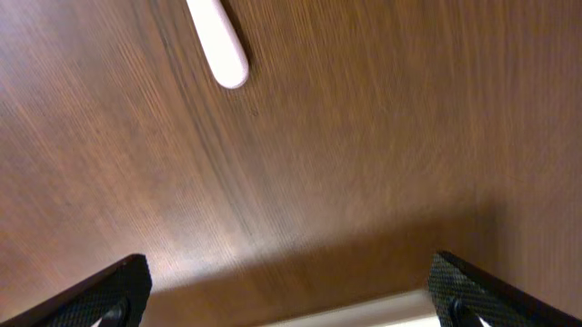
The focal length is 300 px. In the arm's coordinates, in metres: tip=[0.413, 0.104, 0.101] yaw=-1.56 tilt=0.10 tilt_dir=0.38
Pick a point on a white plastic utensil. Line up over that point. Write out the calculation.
White plastic utensil: pixel (216, 35)
Where the gripper would land: (297, 156)
Error right in the image ≈ -0.048 m
Error up in the image ≈ 0.075 m
Image right, in the arm's axes = (cos(yaw), sin(yaw)) = (cos(-1.56), sin(-1.56)) = (0.011, -1.000)
Image up, in the arm's axes = (-sin(yaw), cos(yaw)) = (1.000, 0.011)
Move = error right · image right + error up · image up = -0.048 · (0.011, -1.000) + 0.075 · (1.000, 0.011) = (0.074, 0.049) m
Goal = tip + move = (0.413, 0.104) + (0.074, 0.049) = (0.487, 0.153) m
Length of the move = √(0.074² + 0.049²) = 0.089 m
Lined up before the move (within 0.02 m)? 0.089 ≥ 0.02, so no
